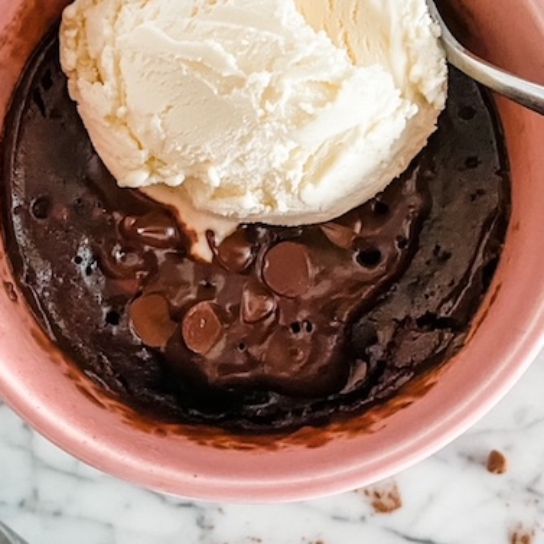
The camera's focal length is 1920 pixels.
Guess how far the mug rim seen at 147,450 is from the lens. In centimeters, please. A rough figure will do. 31 cm.
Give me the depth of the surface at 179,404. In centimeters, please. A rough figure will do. 33 cm.
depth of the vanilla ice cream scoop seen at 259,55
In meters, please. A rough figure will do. 0.31 m.
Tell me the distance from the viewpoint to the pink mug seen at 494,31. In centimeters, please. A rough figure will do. 31 cm.
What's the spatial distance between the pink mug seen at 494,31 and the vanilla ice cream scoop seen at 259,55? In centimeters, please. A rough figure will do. 4 cm.
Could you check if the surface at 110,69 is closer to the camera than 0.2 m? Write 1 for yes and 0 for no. 0
